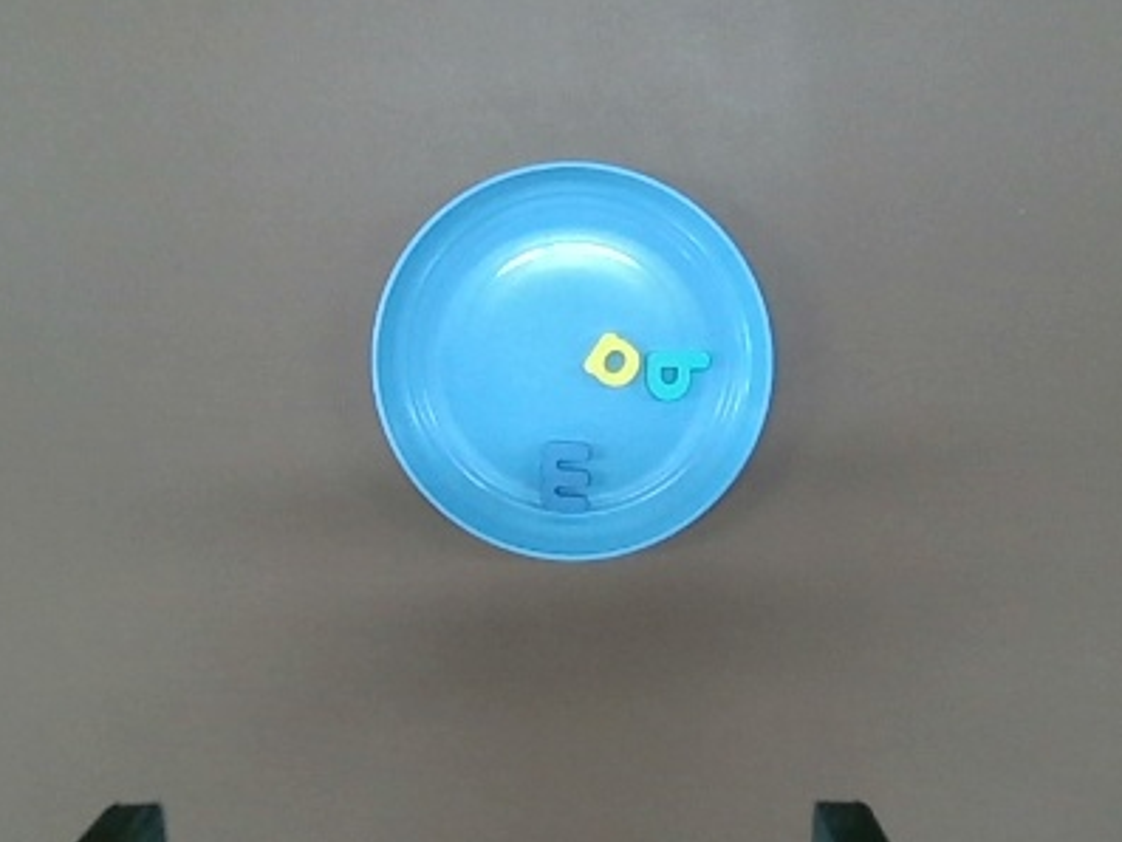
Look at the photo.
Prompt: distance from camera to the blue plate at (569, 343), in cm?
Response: 55.8 centimeters.

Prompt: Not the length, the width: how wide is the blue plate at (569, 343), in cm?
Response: 19.6 centimeters.

